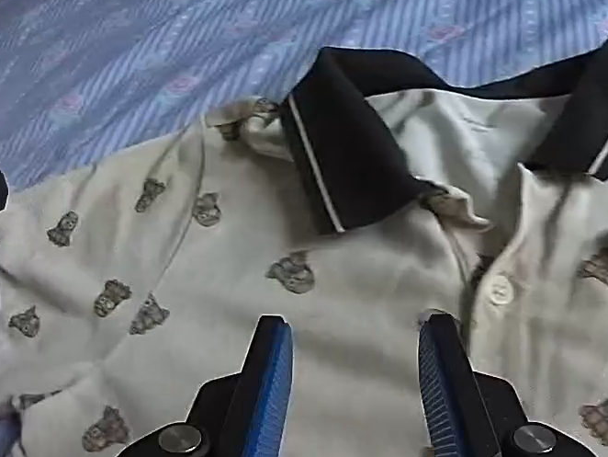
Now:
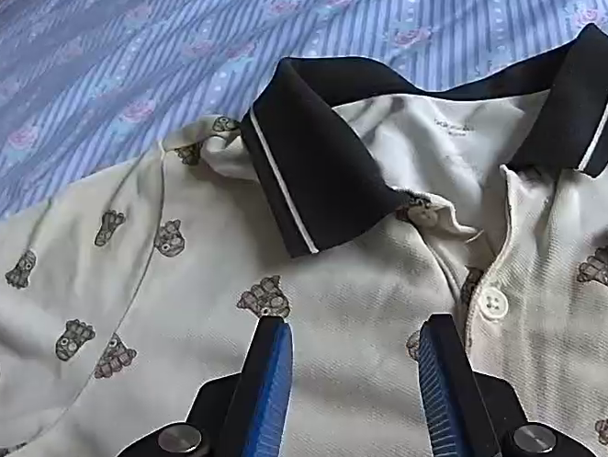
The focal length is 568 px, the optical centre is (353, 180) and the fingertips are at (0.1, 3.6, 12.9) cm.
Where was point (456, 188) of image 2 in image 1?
[474, 180]
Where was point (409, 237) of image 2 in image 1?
[427, 224]
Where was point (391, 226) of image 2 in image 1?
[412, 212]
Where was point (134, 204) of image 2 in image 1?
[175, 175]
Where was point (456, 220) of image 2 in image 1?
[472, 211]
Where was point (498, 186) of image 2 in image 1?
[513, 182]
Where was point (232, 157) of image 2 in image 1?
[270, 137]
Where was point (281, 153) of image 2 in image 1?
[315, 136]
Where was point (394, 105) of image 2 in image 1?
[424, 99]
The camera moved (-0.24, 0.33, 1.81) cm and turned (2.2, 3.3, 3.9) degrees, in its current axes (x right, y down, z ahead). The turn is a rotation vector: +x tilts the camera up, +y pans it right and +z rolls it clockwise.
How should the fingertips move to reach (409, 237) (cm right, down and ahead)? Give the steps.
Match in image 1: (427, 224)
Lens distortion: small
With the camera's turn undone = (427, 224) rotated by (-2.2, -3.3, -3.9) degrees = (398, 242)
Parallax in x = 398 - 409 = -11 px
Pixels from centre = 398 - 353 = 45 px
Depth = (focal length · move right - pixels from centre · move ahead) / parallax = (568 · (-0.24) - 45 · 1.81) / (-11) = (-136.32 - 81.45) / (-11) = -217.77 / (-11) = 19.8 cm
Right of the camera = (x - centre x) · depth / focal length = (409 - 353) · 19.8 / 568 = 2.0 cm
Down from the camera = (y - centre y) · depth / focal length = (237 - 180) · 19.8 / 568 = 2.0 cm
From the fingertips = (right, down, depth) - fingertips = (2.0, 2.0, 19.8) - (0.1, 3.6, 12.9) = (1.9, -1.6, 6.9) cm
If I closed now, would that point be between the fingertips? no
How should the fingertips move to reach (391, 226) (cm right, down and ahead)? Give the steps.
Match in image 1: (412, 212)
Lens distortion: small
With the camera's turn undone = (412, 212) rotated by (-2.2, -3.3, -3.9) degrees = (382, 231)
Parallax in x = 382 - 391 = -9 px, too small to triangulate
Depth ≈ 20.2 cm
Right of the camera = (x - centre x) · depth / focal length = (391 - 353) · 20.2 / 568 = 1.4 cm
Down from the camera = (y - centre y) · depth / focal length = (226 - 180) · 20.2 / 568 = 1.6 cm
From the fingertips = (right, down, depth) - fingertips = (1.4, 1.6, 20.2) - (0.1, 3.6, 12.9) = (1.3, -2.0, 7.3) cm
If I closed now, would that point be between the fingertips? no
